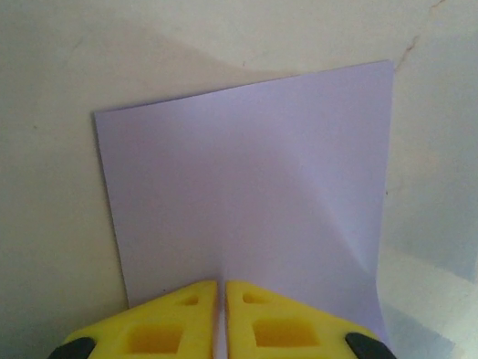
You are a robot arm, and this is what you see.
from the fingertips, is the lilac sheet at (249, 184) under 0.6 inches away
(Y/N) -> N
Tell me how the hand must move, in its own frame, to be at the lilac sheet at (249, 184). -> right: 0.3 inches, up: 1.1 inches and forward: 0.4 inches
